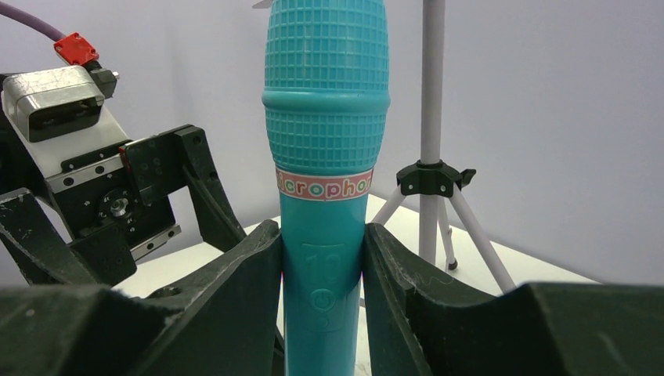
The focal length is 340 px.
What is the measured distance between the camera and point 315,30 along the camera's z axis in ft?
0.323

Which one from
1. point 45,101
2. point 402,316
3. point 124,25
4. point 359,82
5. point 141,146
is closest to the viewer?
point 402,316

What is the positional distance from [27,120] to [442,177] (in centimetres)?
31.1

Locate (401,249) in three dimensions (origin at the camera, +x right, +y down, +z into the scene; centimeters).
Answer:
(2.3, 2.0, 10.7)

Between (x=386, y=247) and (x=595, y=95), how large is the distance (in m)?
0.551

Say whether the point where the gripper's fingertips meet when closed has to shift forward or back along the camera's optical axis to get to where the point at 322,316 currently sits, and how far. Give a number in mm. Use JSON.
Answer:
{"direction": "back", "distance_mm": 20}

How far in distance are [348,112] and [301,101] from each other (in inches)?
0.58

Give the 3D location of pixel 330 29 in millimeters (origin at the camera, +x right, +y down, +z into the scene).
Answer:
(0, -46, 98)

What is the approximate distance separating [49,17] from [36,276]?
0.575 m

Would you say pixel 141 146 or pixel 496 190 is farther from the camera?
pixel 496 190

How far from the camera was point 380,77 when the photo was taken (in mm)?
109

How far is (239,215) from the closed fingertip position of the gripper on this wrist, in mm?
742

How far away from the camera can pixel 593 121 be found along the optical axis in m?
0.499

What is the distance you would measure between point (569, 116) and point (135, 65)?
0.768m

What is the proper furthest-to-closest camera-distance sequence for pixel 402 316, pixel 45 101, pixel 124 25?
pixel 124 25, pixel 45 101, pixel 402 316

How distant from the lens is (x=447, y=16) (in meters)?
0.639

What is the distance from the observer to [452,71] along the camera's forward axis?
66.6 centimetres

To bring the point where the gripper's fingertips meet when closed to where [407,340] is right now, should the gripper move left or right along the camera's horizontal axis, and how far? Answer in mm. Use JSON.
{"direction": "right", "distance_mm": 18}

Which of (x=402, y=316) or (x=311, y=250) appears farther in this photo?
(x=311, y=250)

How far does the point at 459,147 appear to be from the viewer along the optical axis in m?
0.700

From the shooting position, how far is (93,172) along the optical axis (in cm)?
23.5

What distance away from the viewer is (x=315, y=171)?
112 mm

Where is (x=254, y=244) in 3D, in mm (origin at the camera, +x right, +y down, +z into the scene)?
(-25, 19, 113)

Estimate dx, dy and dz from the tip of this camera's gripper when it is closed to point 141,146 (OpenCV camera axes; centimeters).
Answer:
(-13.7, -4.8, 10.1)

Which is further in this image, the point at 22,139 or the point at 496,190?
the point at 496,190

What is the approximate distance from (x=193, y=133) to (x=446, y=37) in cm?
56.5

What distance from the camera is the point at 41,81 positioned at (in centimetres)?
19.3
